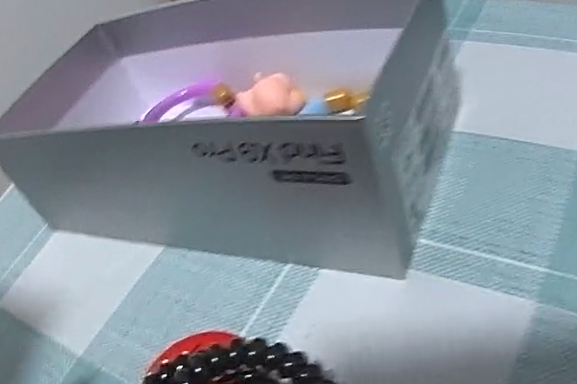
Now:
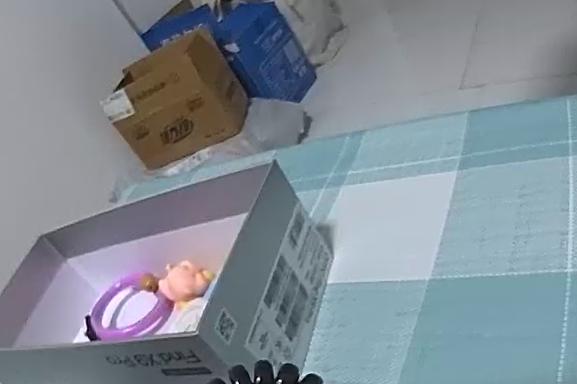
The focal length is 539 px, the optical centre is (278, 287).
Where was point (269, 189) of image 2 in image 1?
[427, 2]
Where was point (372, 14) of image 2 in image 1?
out of view
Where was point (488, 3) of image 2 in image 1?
out of view
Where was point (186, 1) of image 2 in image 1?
out of view
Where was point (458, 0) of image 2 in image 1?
out of view
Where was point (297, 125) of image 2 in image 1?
hidden
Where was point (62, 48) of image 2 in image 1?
out of view
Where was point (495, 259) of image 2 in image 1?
out of view
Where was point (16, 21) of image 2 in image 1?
out of view
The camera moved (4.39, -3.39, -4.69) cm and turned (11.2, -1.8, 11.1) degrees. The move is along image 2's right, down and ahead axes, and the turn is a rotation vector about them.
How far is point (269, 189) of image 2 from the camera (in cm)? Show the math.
Same point in image 1: (427, 2)
Lens distortion: too large to triangulate
Depth by eye ~ 22.3 cm
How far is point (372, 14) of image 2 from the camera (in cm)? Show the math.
Same point in image 1: out of view, so can't triangulate
Depth by eye ~ 163.9 cm
